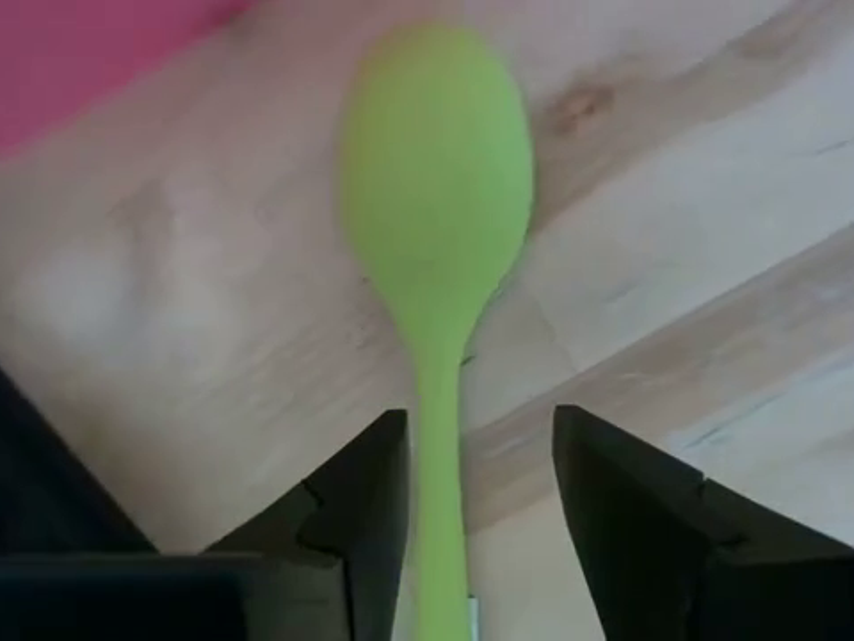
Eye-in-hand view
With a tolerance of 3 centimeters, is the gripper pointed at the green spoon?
no
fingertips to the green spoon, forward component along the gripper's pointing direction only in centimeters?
I'd say 3.5 centimeters.
